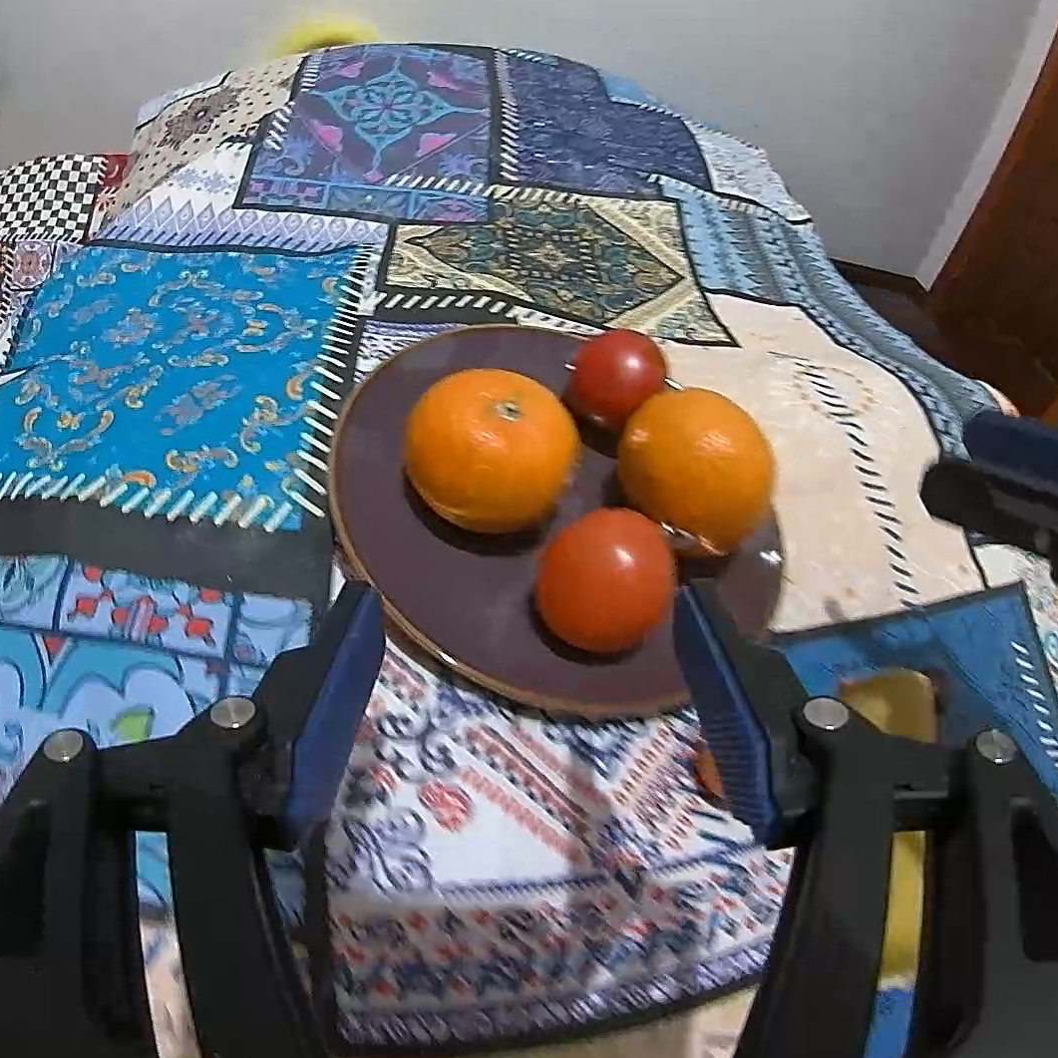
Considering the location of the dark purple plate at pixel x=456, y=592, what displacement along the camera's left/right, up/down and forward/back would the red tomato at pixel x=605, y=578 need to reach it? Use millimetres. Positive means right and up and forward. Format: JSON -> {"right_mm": -50, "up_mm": -10, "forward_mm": 22}
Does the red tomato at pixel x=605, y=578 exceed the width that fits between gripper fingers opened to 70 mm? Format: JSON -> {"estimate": false}
